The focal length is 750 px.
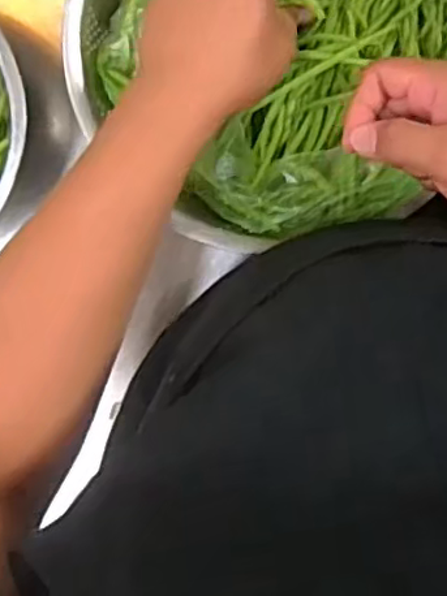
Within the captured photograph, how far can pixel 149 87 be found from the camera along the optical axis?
42.0 cm

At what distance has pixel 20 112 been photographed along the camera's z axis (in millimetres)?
507

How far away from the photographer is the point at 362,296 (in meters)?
0.355

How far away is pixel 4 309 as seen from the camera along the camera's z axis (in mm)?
394

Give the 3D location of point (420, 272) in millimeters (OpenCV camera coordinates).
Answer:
(95, -13, 360)

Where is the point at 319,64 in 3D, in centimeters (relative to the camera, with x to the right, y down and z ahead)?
(6.9, -16.7, 51.1)

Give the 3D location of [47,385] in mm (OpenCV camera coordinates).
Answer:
(-88, 41, 401)

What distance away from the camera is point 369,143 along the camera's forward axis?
0.414 m

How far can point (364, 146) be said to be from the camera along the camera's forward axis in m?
0.415

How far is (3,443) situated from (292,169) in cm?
25.3

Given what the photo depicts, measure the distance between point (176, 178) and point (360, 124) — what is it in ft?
0.365

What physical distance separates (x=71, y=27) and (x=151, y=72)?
0.121 m

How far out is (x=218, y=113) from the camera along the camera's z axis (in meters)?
0.434

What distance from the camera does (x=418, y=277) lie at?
0.356 metres

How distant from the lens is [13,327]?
39.2cm
